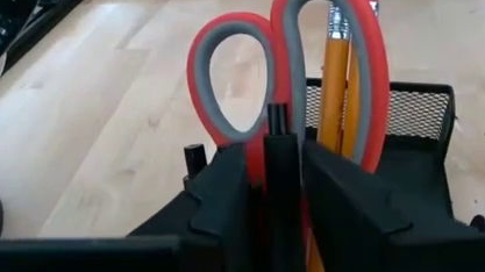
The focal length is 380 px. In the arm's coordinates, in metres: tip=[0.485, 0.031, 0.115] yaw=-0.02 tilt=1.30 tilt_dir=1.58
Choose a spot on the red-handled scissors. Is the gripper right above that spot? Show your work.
Red-handled scissors: at (297, 61)
Spot straight below the gripper: (270, 153)
Gap right in the picture ≈ 0.009 m
Gap up in the picture ≈ 0.010 m
Picture right, in the arm's axes = (cos(yaw), sin(yaw)) = (cos(-0.02), sin(-0.02)) = (1.000, -0.020)
Picture up, in the arm's axes = (-sin(yaw), cos(yaw)) = (0.020, 1.000)
Move = gap right × picture right + gap up × picture up = 0.009 × (1.000, -0.020) + 0.010 × (0.020, 1.000) = (0.009, 0.010) m
Goal = tip + move = (0.485, 0.031) + (0.009, 0.010) = (0.494, 0.041) m
Length of the move = √(0.009² + 0.010²) = 0.013 m
Lined up (within 0.02 m)? 0.013 < 0.02, so yes
